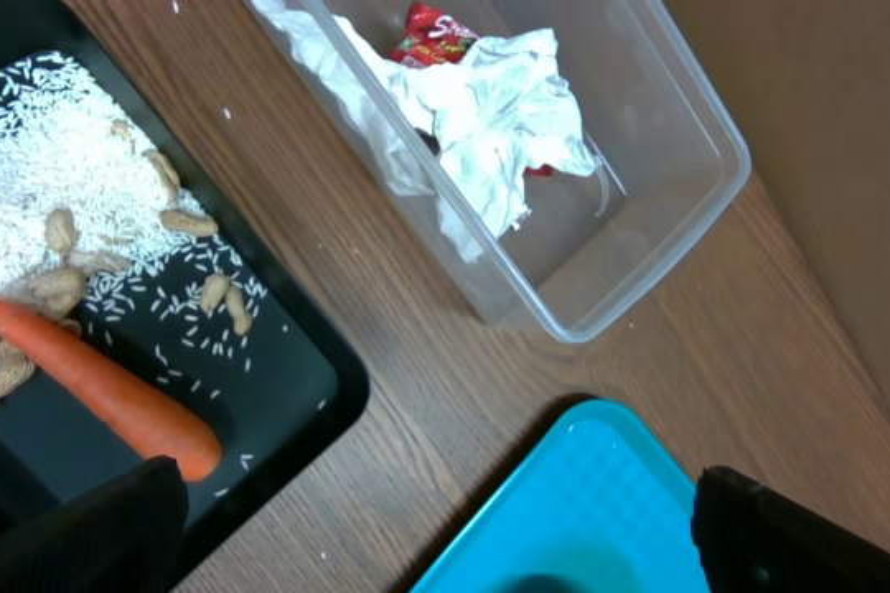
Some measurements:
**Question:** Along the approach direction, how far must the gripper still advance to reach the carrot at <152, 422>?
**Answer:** 5.5 inches

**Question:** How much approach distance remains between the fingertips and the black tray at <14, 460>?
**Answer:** 5.1 inches

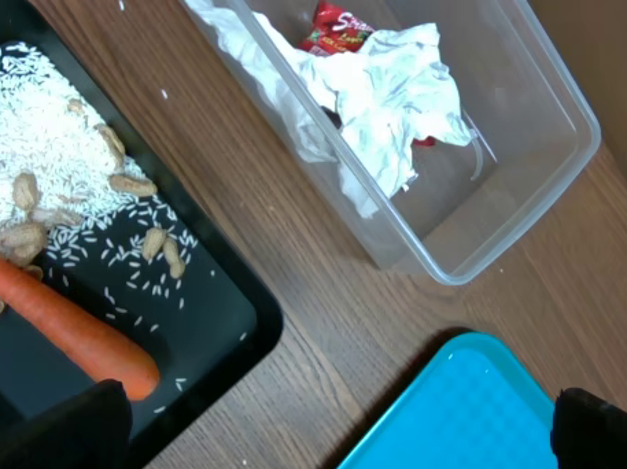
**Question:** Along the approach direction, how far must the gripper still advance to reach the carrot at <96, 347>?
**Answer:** 5.5 inches

